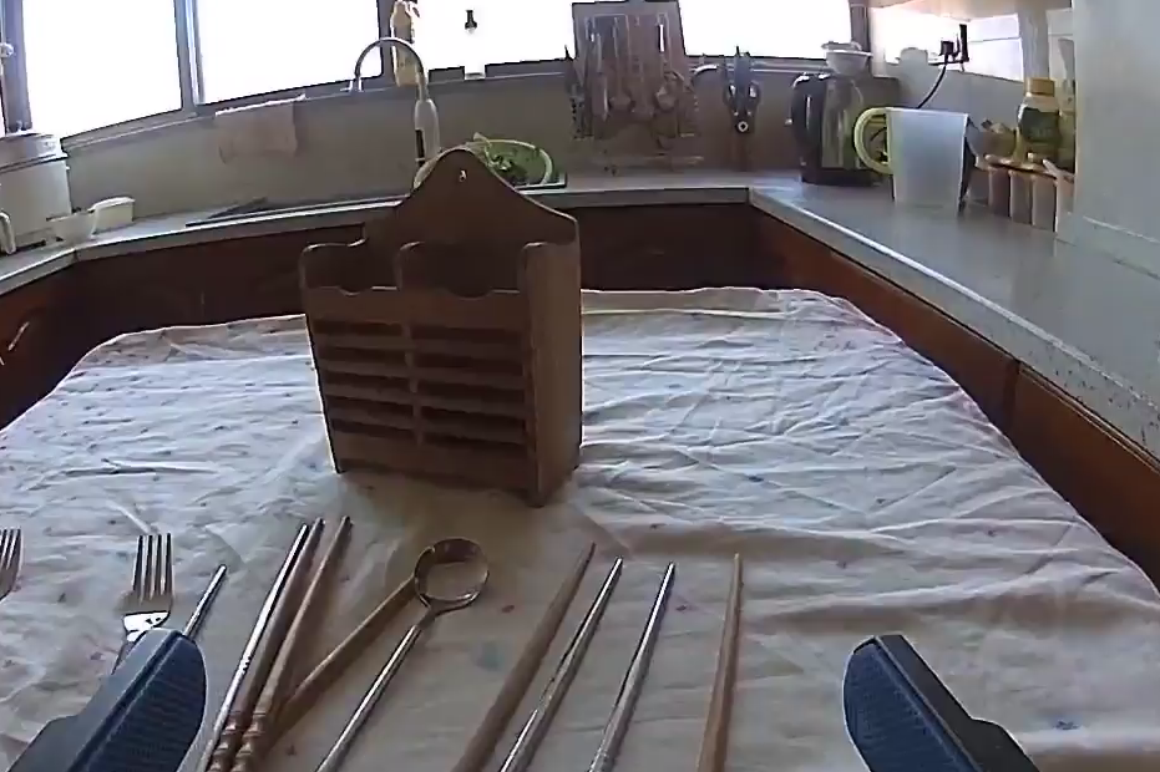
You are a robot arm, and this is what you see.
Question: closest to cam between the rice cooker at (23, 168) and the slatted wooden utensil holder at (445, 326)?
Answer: The slatted wooden utensil holder

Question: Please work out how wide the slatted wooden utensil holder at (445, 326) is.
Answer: Approximately 15.9 cm

